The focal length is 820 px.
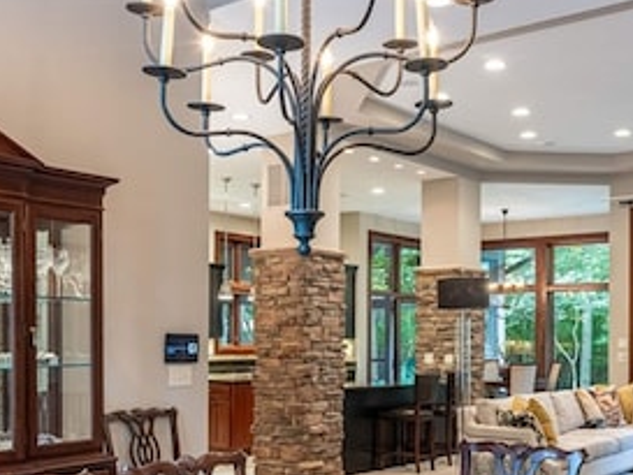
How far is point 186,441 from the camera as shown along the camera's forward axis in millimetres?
4280

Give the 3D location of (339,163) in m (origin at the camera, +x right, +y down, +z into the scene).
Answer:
(0.25, -0.74, 8.59)

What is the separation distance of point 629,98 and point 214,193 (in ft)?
17.8

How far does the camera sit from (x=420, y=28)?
2417mm

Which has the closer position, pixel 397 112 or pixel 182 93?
pixel 182 93

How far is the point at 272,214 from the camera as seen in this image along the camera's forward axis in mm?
7990

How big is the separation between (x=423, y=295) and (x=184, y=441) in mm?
5775

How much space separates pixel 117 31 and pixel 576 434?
18.7 feet

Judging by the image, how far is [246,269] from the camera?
12.3 meters

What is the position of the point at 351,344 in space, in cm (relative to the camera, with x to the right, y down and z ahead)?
(55, 167, 1266)

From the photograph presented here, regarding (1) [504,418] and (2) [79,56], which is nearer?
(2) [79,56]

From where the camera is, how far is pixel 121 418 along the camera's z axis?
3.92 m

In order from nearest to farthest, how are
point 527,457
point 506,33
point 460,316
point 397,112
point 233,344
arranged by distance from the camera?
point 527,457 → point 506,33 → point 397,112 → point 460,316 → point 233,344

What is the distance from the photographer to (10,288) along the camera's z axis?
3.28 metres

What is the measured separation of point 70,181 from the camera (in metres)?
3.51

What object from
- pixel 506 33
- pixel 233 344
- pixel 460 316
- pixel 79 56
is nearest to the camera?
pixel 79 56

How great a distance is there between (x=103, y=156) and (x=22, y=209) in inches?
31.0

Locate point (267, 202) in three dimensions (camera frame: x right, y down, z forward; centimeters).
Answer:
(-45, -31, 802)

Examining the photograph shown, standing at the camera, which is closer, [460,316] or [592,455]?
[592,455]

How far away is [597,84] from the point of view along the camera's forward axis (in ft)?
23.1

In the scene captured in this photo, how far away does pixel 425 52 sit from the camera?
7.94ft

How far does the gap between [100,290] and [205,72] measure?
1.36 meters

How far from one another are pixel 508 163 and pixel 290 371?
3978mm
